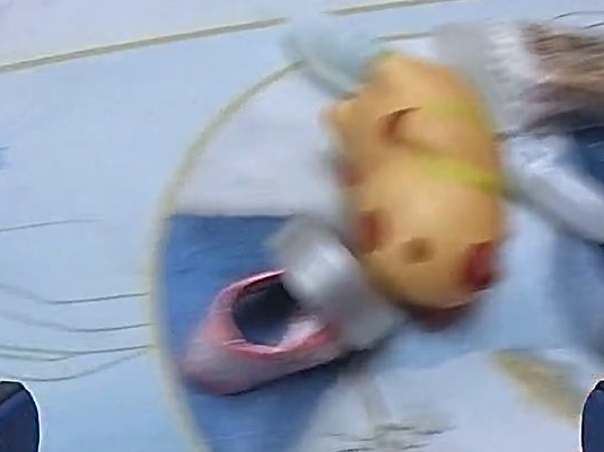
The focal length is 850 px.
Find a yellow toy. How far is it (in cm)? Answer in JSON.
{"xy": [418, 141], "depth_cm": 23.7}
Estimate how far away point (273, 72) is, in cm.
31.6
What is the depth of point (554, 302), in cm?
26.1
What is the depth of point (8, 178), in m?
0.263
